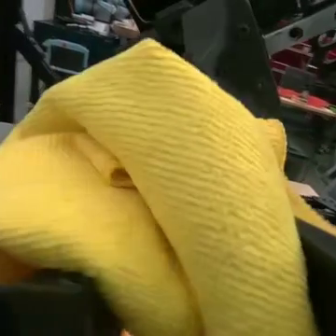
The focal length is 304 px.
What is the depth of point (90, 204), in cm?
7.1
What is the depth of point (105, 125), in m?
0.074
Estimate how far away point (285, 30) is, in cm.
13.9
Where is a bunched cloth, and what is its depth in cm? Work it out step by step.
Position in the image: (158, 187)
Endpoints: (103, 294), (159, 45)
Size in pixels = √((159 − 103)² + (294 − 45)²) = 255 px
Actual size ≈ 5.8 cm
Depth = focal length × actual size ÷ size in pixels = 304 × 5.8 ÷ 255 = 6.9 cm
